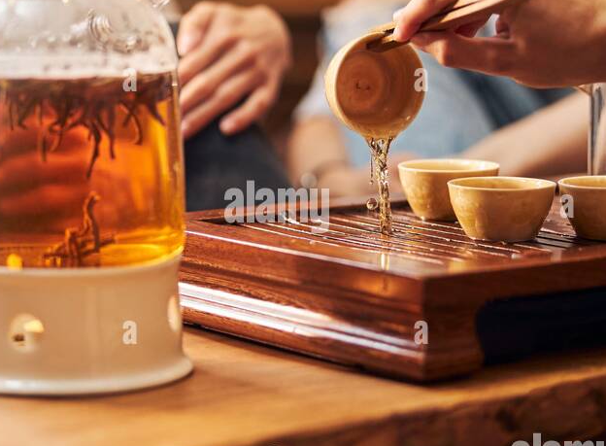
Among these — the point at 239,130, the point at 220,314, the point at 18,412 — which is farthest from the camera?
the point at 239,130

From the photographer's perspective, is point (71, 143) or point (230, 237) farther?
point (230, 237)

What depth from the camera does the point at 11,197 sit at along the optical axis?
3.52 feet

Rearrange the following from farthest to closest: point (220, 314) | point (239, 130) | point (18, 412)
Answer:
1. point (239, 130)
2. point (220, 314)
3. point (18, 412)

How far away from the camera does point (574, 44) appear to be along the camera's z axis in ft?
4.49

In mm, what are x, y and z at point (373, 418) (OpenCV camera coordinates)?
(51, 142, 1015)

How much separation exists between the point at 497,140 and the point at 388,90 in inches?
46.3

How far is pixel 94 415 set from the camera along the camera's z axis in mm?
1020

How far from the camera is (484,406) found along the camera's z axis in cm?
108

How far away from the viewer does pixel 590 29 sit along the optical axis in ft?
4.49

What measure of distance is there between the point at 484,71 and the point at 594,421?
1.30 feet

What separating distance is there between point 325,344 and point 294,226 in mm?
212

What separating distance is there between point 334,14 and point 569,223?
4.86 ft

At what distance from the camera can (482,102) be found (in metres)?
2.65

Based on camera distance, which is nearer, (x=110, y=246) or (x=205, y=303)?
(x=110, y=246)

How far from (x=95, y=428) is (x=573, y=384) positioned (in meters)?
0.39

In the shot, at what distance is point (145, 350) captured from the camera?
1.11 meters

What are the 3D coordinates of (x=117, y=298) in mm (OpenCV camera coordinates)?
(-145, 59, 1086)

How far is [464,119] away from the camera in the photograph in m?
2.61

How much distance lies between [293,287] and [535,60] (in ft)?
1.16

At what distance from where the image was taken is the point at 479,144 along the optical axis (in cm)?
259

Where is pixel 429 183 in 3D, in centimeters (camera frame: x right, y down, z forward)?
(13, -4, 139)

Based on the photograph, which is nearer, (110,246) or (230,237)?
(110,246)
